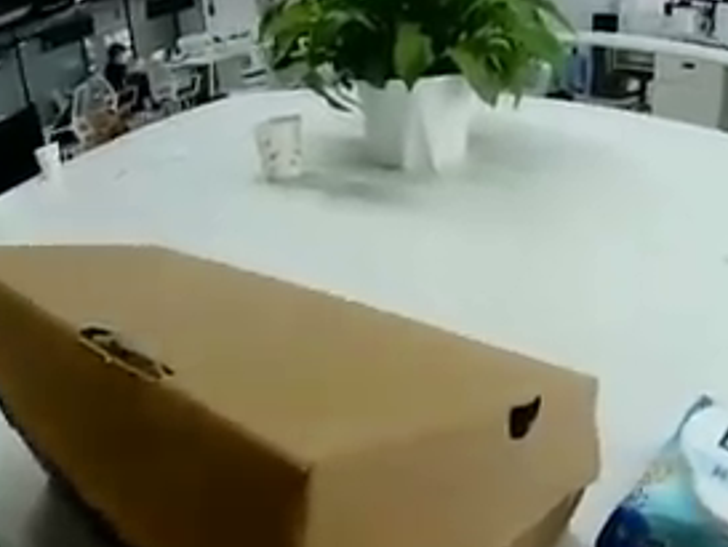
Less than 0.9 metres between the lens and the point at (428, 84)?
Yes
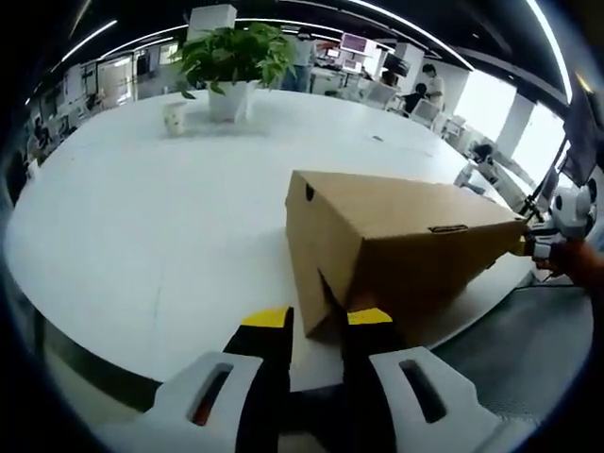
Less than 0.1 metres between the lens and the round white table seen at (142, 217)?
No
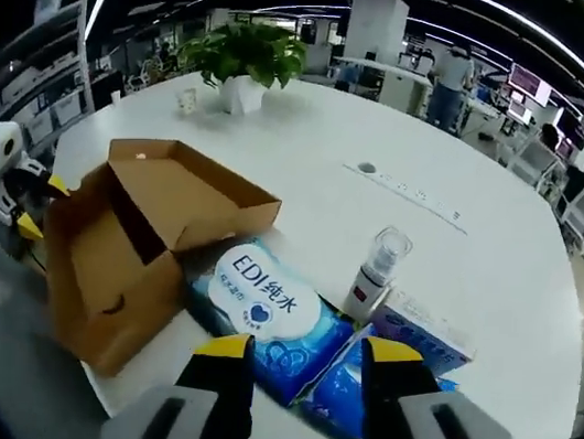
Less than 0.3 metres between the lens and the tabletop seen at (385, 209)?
No
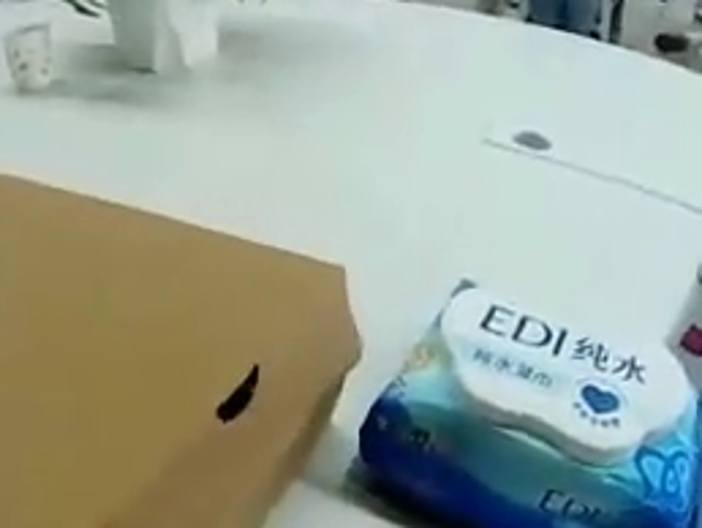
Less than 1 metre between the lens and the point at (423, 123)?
Yes
